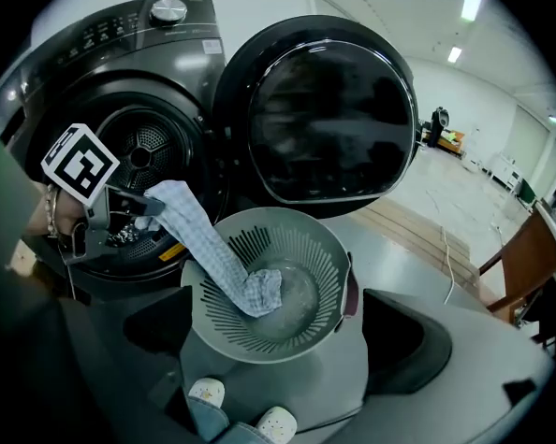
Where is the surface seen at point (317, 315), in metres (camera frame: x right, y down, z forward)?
(0.118, 0.276, 0.364)

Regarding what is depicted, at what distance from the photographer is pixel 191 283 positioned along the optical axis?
0.278 metres

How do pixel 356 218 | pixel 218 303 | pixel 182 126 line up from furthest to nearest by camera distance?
pixel 356 218 → pixel 218 303 → pixel 182 126

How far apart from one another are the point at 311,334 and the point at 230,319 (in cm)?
23.2

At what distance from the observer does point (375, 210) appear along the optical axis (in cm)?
88.2

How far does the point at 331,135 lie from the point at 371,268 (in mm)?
531

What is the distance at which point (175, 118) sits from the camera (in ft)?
0.668

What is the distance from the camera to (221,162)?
28.9 centimetres

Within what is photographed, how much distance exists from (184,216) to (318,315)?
421mm

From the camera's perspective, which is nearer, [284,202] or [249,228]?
[284,202]

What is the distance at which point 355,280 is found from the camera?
0.241 meters

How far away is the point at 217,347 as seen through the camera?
6.77 inches

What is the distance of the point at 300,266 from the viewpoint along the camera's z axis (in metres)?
0.513

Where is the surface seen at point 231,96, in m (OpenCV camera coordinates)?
(-0.076, -0.211, 0.184)

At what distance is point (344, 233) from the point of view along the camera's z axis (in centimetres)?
66.0

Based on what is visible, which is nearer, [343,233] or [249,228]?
[249,228]

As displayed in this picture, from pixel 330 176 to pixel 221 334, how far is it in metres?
0.408
